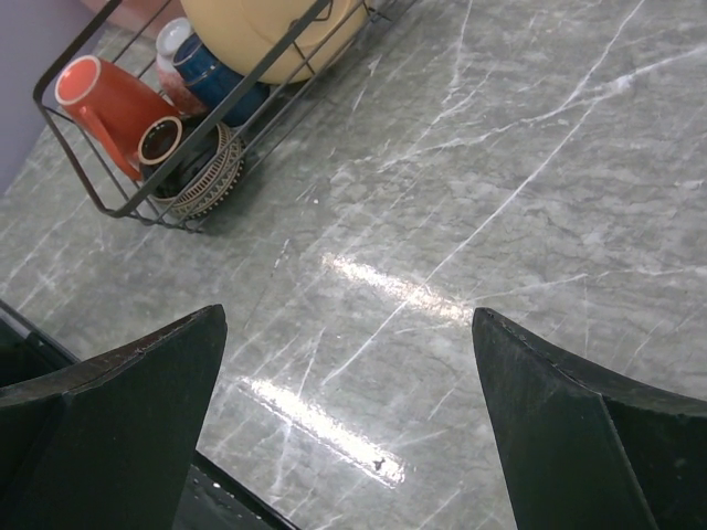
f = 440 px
[request] I need the distance between the fingertips and the dark blue cup @ 210,80. No need to be exact.
[reply] 0.35 m.
[request] In this wrist-cam shot, is the large tan-yellow plate @ 239,30 right of the fingers? Return a boolean.
[reply] False
[request] What is the projected distance from the fingertips to the large tan-yellow plate @ 239,30 along the approach direction? No need to be exact.
[reply] 0.31 m.
